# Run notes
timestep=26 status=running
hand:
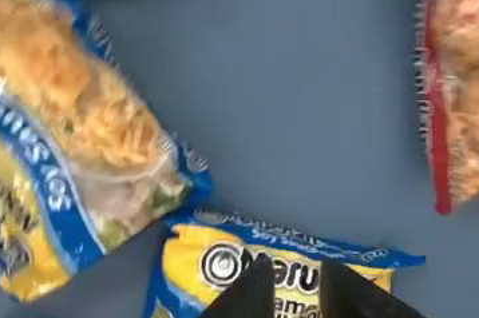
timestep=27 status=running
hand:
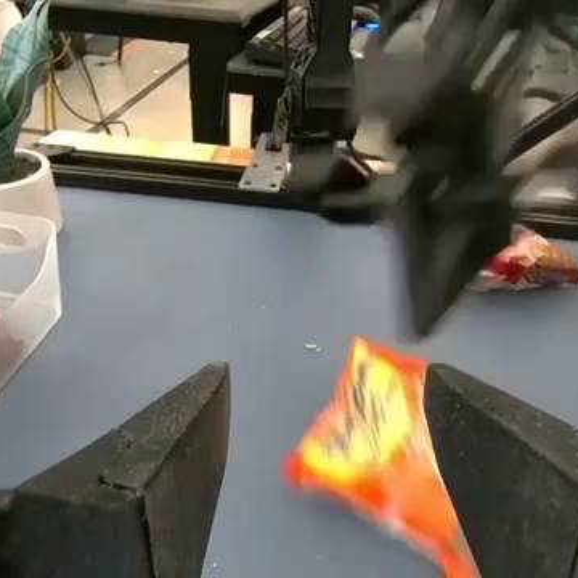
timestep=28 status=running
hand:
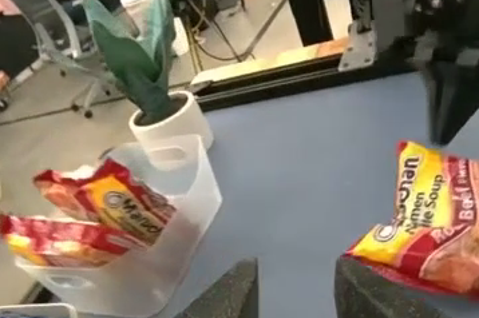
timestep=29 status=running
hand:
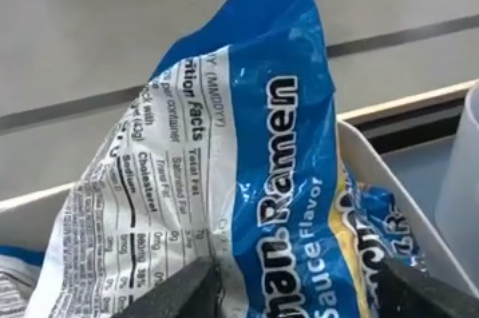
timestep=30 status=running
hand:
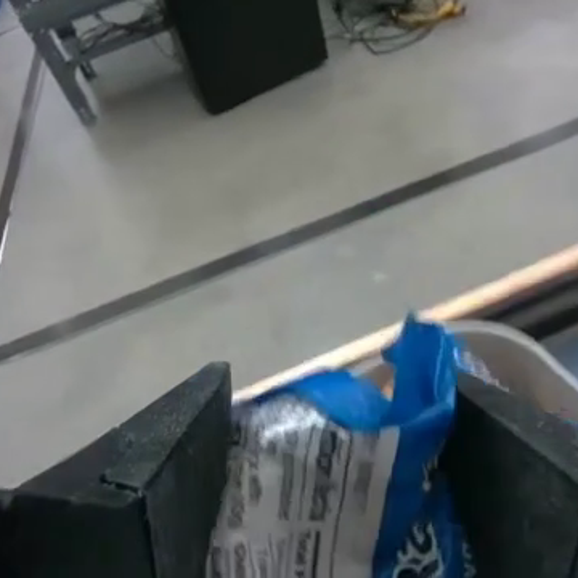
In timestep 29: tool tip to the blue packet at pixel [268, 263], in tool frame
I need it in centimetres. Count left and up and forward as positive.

(0.8, 0.7, -0.7)

